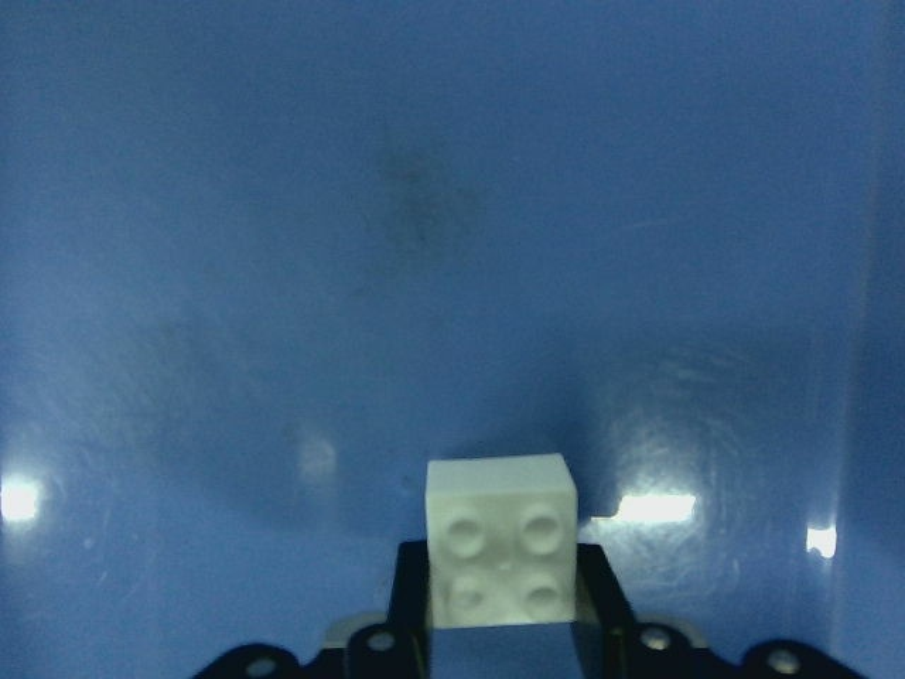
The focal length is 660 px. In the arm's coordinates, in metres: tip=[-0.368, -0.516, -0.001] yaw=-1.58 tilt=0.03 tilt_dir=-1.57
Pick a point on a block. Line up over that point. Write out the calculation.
Block: pixel (501, 512)
Spot straight below the gripper: (507, 577)
Gap right in the picture ~ -0.003 m
Gap up in the picture ~ 0.022 m
Picture right, in the arm's axes = (cos(yaw), sin(yaw)) = (cos(-1.58), sin(-1.58)) = (-0.009, -1.000)
Picture up, in the arm's axes = (-sin(yaw), cos(yaw)) = (1.000, -0.009)
Move = gap right * picture right + gap up * picture up = -0.003 * (-0.009, -1.000) + 0.022 * (1.000, -0.009) = (0.022, 0.003) m
New position = tip + move = (-0.368, -0.516) + (0.022, 0.003) = (-0.346, -0.513) m
Length of the move = sqrt(0.022**2 + 0.003**2) = 0.022 m
Lined up before moving (within 0.02 m)? 0.022 >= 0.02, so no
